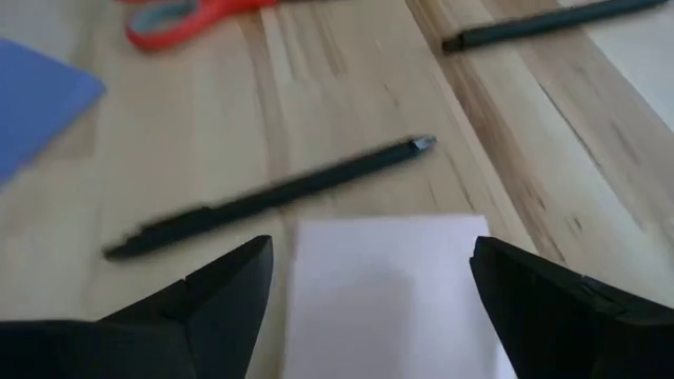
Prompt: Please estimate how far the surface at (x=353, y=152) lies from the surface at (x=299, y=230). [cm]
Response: 4.5 centimetres

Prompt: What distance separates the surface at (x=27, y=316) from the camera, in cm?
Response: 13.2 centimetres

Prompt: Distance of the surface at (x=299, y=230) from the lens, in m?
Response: 0.144 metres

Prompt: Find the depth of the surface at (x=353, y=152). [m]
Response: 0.161 metres

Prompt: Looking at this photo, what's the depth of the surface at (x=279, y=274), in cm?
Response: 13.6 centimetres

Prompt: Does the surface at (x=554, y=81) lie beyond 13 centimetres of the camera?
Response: Yes

